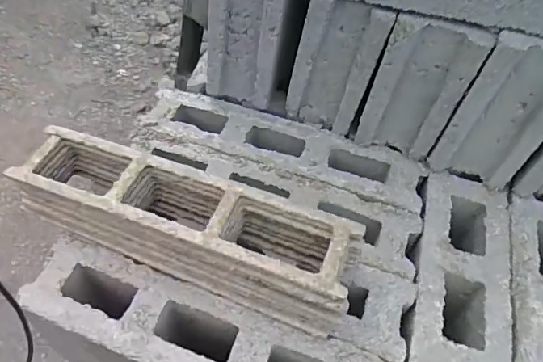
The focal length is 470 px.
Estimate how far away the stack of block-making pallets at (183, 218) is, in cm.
51.4
